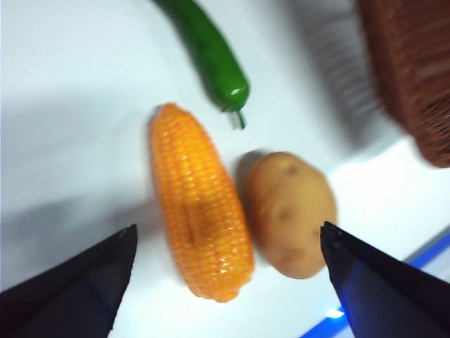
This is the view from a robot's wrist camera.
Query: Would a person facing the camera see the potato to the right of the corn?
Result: no
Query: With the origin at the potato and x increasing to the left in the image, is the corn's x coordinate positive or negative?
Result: positive
